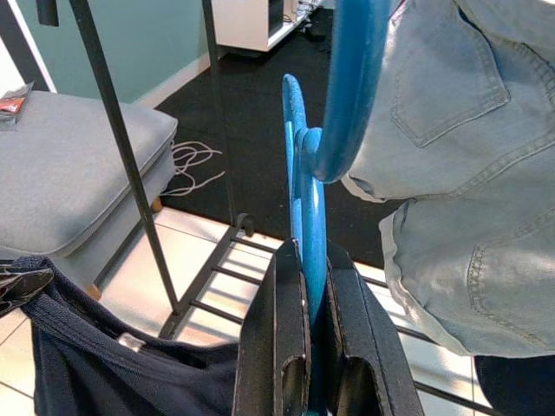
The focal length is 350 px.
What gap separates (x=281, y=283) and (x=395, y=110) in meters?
0.287

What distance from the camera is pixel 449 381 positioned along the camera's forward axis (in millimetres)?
814

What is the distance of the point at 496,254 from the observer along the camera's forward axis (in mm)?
265

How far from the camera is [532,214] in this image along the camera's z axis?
0.804ft

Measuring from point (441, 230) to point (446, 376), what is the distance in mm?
693

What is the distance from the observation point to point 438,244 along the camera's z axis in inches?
12.48

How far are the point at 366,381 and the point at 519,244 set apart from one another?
0.249 m

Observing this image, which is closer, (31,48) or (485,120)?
(485,120)

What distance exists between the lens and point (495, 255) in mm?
266

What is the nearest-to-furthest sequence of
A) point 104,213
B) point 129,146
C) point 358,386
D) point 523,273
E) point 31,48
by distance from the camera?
point 358,386 → point 523,273 → point 129,146 → point 104,213 → point 31,48

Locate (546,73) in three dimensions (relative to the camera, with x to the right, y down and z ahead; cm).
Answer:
(17.6, -8.3, 22.4)

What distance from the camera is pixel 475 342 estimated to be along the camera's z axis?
29.8cm

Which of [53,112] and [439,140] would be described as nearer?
[439,140]

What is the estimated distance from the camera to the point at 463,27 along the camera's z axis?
0.898 feet

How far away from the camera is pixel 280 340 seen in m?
0.066

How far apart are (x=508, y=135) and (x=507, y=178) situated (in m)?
0.030

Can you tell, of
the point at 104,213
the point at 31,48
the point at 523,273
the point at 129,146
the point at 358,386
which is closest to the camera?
the point at 358,386

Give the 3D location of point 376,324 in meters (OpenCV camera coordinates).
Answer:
(0.021, 0.025, 0.072)

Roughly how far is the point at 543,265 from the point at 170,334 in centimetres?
70.7

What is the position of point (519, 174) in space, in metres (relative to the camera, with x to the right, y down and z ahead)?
(0.172, -0.019, 0.244)

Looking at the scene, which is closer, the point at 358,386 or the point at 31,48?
the point at 358,386

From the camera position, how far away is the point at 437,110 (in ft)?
0.940

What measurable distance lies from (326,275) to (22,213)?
77.6 cm
